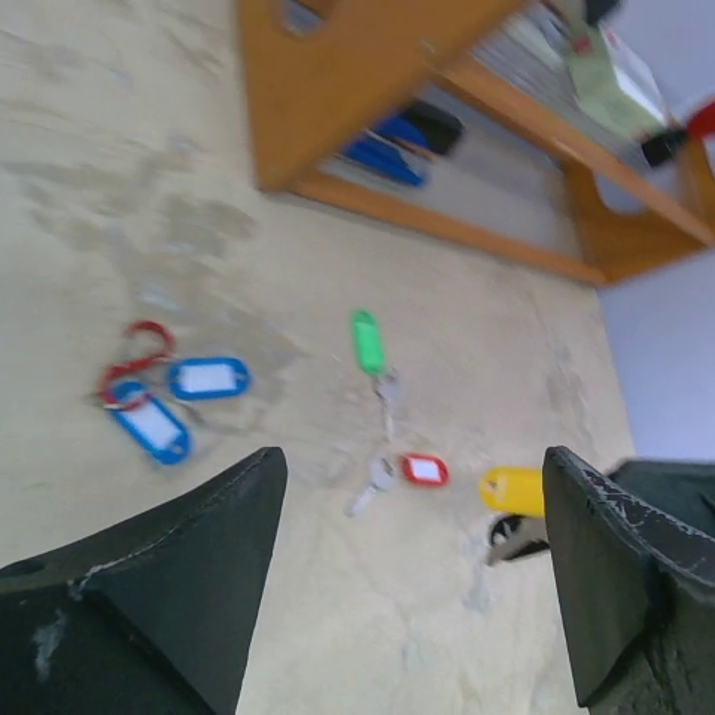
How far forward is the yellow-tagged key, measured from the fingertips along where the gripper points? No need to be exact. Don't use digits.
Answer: five centimetres
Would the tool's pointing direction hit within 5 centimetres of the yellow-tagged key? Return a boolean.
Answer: false
